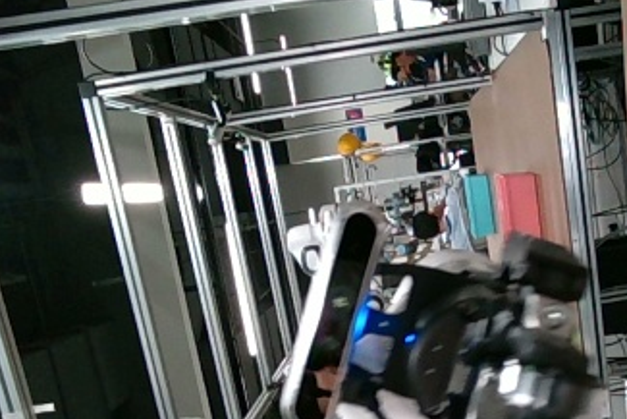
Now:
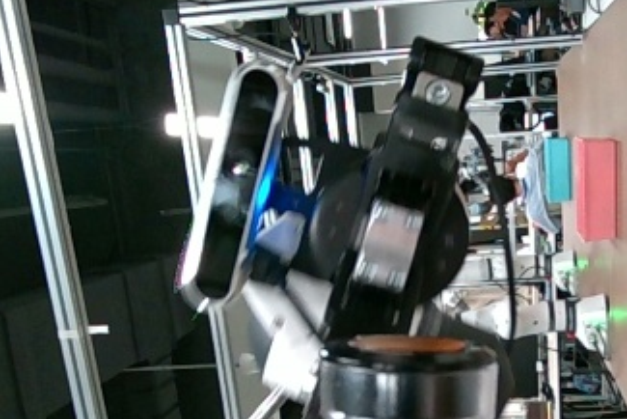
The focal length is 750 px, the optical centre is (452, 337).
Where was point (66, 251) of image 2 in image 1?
[4, 333]
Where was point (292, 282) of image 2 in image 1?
moved
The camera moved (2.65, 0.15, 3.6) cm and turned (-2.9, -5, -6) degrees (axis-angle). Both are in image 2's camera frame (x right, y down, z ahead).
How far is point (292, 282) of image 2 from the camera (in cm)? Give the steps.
In image 1: it moved, so can't triangulate
Depth by eye ≈ 35.7 cm
